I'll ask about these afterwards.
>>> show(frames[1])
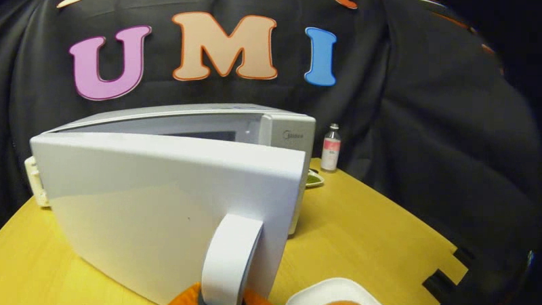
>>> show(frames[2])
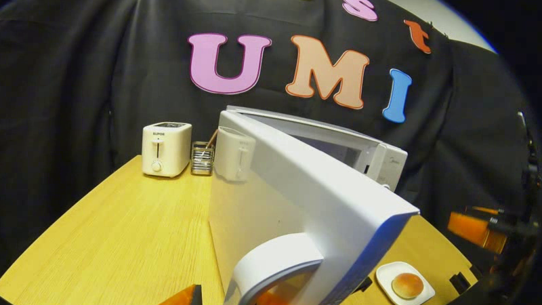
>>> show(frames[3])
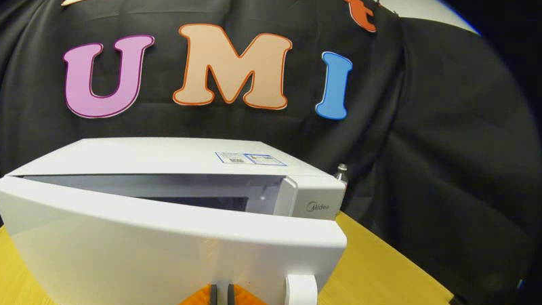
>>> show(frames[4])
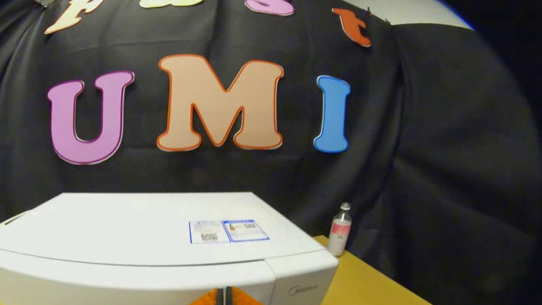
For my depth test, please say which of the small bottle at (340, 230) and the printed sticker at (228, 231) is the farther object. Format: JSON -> {"answer": "small bottle"}
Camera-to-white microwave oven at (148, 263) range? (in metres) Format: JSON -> {"answer_m": 0.132}
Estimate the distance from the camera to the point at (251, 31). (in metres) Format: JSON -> {"answer_m": 0.585}
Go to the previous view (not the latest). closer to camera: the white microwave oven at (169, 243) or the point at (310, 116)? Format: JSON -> {"answer": "white microwave oven at (169, 243)"}
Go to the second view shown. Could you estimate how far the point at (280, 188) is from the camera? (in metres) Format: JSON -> {"answer_m": 0.154}
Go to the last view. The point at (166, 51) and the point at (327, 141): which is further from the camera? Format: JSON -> {"answer": "point at (327, 141)"}
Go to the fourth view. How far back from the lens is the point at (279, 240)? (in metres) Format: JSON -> {"answer_m": 0.210}
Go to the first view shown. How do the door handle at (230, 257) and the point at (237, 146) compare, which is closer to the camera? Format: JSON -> {"answer": "door handle at (230, 257)"}
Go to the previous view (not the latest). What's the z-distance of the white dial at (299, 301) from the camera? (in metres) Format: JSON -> {"answer_m": 0.111}
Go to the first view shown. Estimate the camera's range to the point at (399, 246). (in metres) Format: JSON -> {"answer_m": 0.371}
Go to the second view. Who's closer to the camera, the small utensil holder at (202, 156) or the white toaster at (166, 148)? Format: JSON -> {"answer": "white toaster"}
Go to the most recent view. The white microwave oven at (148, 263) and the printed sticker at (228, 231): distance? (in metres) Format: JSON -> {"answer_m": 0.103}
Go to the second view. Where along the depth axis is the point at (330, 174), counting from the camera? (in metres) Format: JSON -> {"answer_m": 0.118}
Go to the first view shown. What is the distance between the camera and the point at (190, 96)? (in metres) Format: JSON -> {"answer_m": 0.637}
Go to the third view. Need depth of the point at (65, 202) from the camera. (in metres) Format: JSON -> {"answer_m": 0.092}
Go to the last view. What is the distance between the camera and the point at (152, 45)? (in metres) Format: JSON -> {"answer_m": 0.490}
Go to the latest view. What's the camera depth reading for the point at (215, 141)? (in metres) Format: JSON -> {"answer_m": 0.550}
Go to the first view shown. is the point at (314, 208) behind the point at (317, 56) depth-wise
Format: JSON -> {"answer": false}
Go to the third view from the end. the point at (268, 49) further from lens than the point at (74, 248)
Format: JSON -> {"answer": true}
